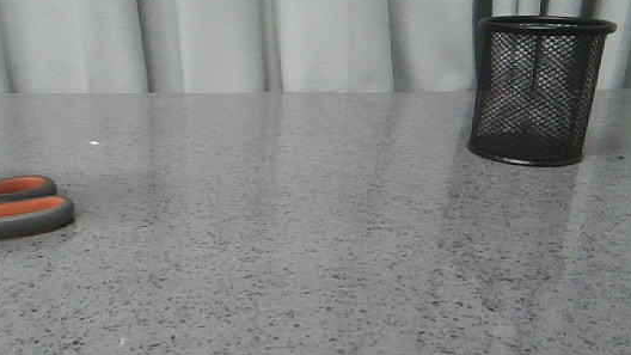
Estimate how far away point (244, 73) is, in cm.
66.8
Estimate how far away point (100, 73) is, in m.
0.663
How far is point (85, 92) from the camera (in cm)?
70.7
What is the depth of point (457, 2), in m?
0.669
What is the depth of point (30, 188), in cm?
37.7
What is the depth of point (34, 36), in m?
0.694
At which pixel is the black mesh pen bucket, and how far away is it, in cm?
(538, 111), 41.0 cm
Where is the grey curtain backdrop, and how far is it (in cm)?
(84, 18), 63.9 cm
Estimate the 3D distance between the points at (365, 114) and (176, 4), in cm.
24.8
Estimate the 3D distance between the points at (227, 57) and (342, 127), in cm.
15.3
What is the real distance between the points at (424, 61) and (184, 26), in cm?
28.6
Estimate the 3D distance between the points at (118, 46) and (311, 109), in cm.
22.7
